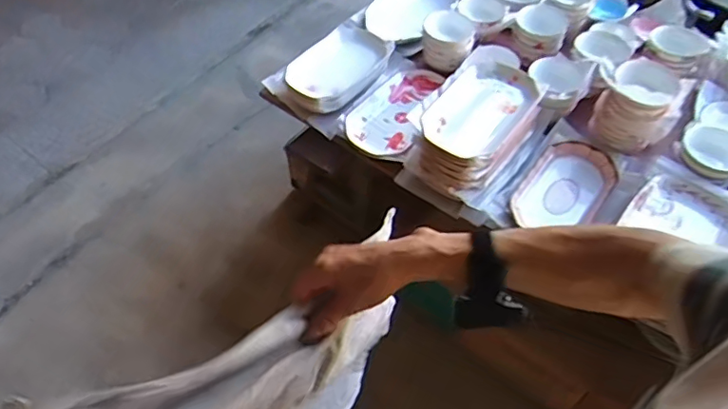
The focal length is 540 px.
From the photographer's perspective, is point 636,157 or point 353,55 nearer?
point 636,157

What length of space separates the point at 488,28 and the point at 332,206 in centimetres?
65.4

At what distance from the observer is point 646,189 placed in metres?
1.13

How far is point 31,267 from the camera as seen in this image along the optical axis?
1.70 meters

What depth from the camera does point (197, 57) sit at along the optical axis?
2175mm

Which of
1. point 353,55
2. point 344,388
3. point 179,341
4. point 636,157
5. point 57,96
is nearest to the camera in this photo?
point 344,388

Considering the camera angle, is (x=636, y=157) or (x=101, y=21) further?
(x=101, y=21)

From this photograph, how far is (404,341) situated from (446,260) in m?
1.17

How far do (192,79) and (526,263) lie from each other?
190.7 centimetres

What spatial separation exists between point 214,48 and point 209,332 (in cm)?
117.8

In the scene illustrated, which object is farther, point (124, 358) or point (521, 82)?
point (124, 358)

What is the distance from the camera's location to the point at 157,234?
1841 millimetres

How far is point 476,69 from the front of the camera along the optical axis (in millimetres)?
1233

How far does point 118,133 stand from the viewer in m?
1.88

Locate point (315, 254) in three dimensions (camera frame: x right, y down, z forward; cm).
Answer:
(-16.6, 16.9, 182.4)

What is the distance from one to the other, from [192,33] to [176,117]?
1.550ft

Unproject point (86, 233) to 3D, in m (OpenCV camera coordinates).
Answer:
(-0.896, 0.093, 1.731)

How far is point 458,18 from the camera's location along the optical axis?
1.41 meters

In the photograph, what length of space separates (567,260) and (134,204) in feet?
5.31

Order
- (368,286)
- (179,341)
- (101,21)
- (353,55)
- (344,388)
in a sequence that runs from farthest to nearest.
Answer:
1. (101,21)
2. (179,341)
3. (353,55)
4. (344,388)
5. (368,286)

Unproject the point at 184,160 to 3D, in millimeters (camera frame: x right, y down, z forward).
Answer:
(-636, -157, 1906)

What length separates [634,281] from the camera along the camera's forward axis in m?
0.45

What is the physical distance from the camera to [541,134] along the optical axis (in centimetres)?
130.4
